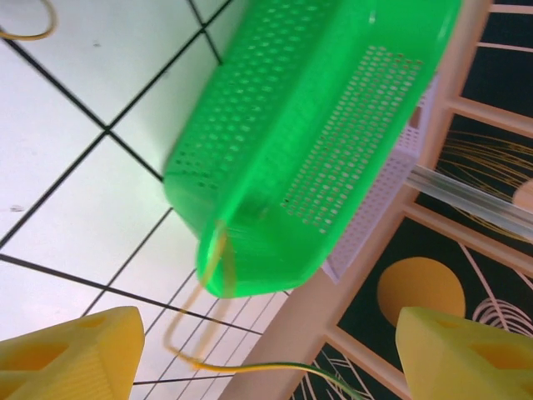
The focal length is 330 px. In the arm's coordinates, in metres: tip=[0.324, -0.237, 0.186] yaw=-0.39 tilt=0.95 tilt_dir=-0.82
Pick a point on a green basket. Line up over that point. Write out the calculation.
Green basket: at (287, 139)
Spot straight below the gripper: (6, 119)
Offset right in the image ≈ 0.239 m
Offset up in the image ≈ -0.141 m
Image right, in the arm's axes = (cos(yaw), sin(yaw)) = (cos(-0.39), sin(-0.39)) = (0.925, -0.380)
Image up, in the arm's axes = (-sin(yaw), cos(yaw)) = (0.380, 0.925)
Move = offset right * image right + offset up * image up = 0.239 * (0.925, -0.380) + (-0.141) * (0.380, 0.925) = (0.167, -0.221) m
Goal = tip + move = (0.324, -0.237) + (0.167, -0.221) = (0.491, -0.458) m
Distance to move = sqrt(0.167^2 + (-0.221)^2) = 0.277 m
Lined up already (within 0.02 m)? 0.277 >= 0.02, so no
